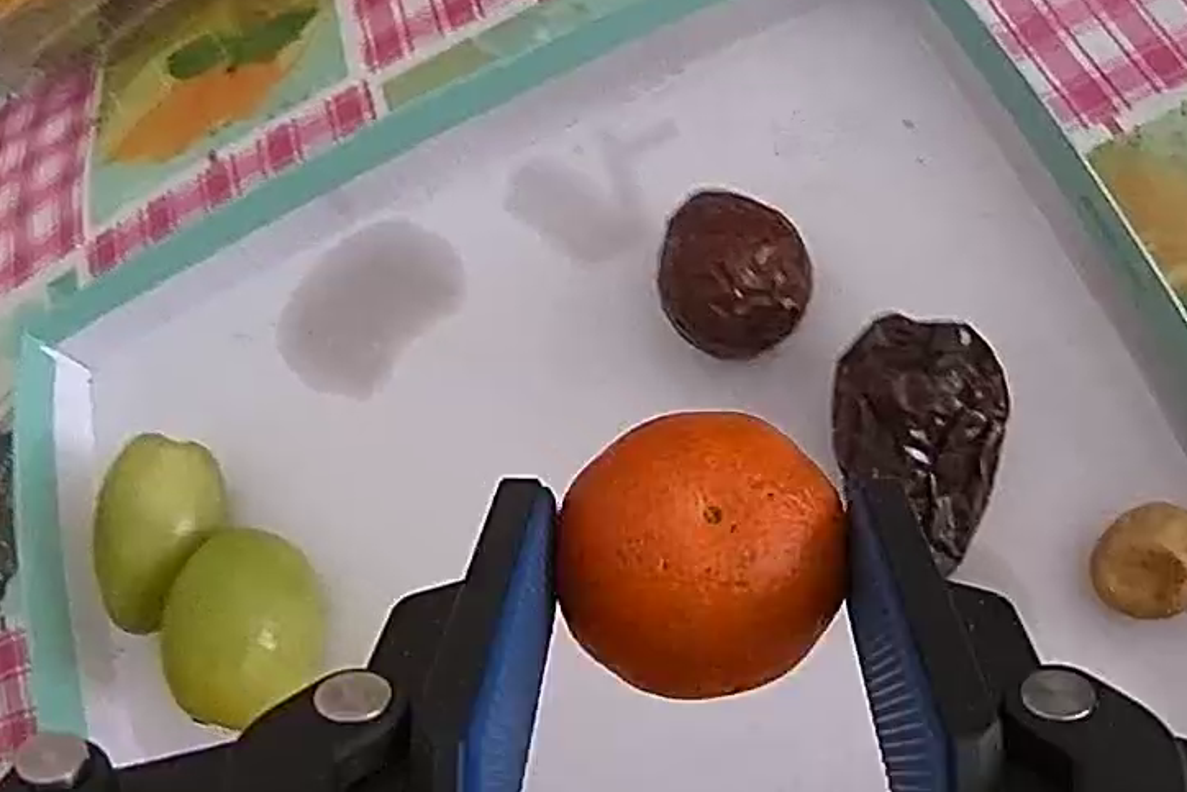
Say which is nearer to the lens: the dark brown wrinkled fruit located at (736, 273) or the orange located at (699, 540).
The orange
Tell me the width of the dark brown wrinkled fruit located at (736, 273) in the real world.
3 cm
